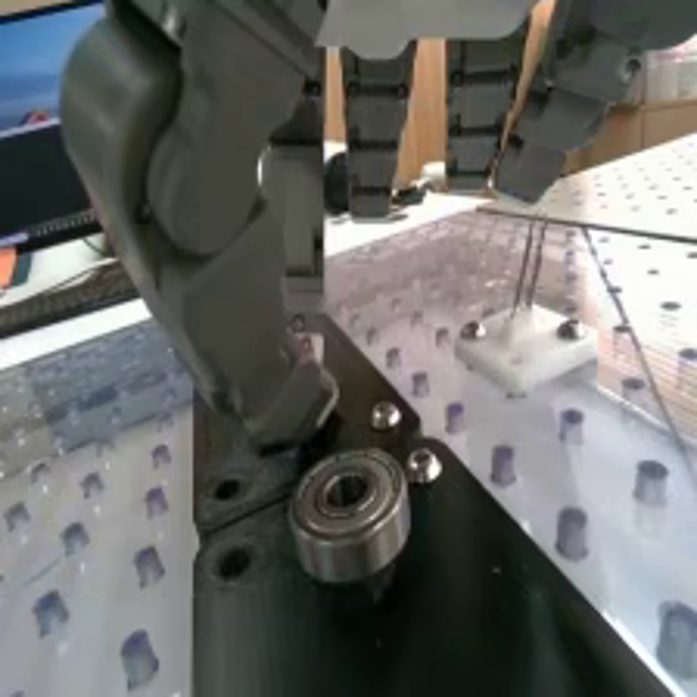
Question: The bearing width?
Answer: about 0.9 inches

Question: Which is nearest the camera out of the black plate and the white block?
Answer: the black plate

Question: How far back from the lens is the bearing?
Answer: about 3.1 inches

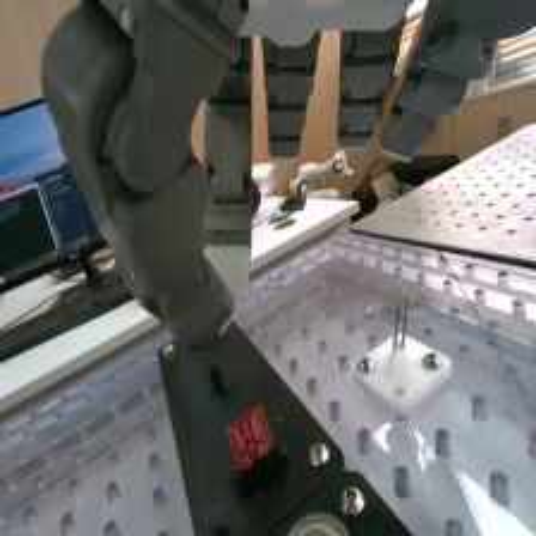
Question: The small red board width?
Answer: about 0.8 inches

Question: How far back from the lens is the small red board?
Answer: about 6.1 inches

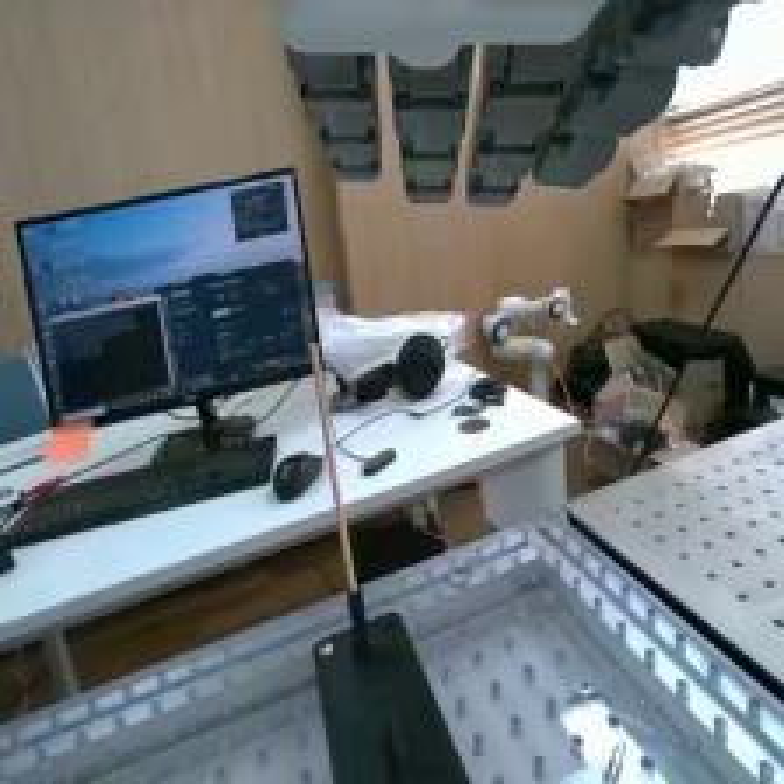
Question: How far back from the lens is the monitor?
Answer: about 38.4 inches

